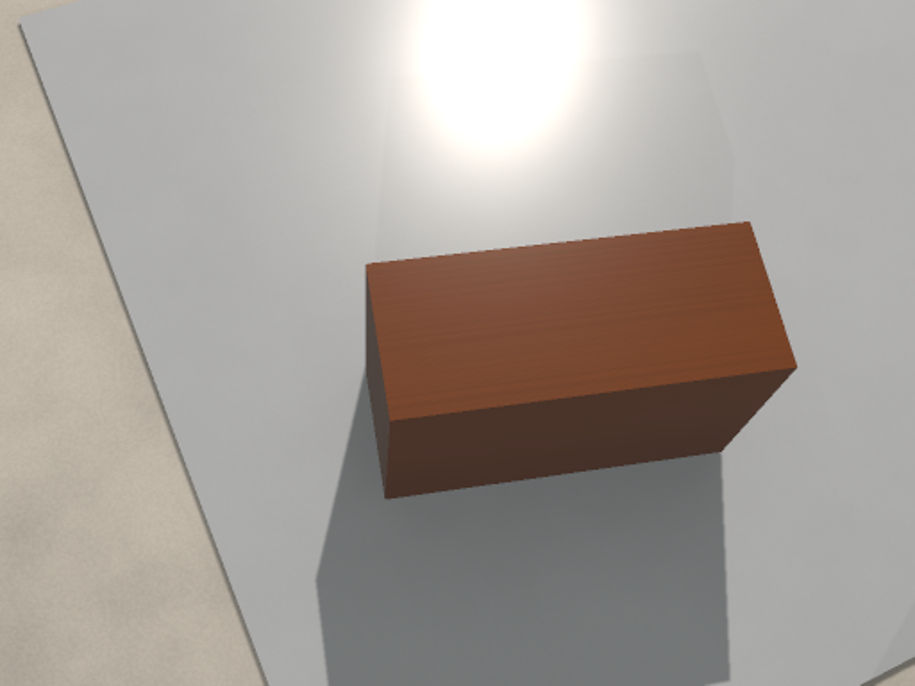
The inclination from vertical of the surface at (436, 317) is 90 deg.
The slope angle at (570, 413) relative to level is 90 deg.
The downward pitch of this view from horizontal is 65 deg.
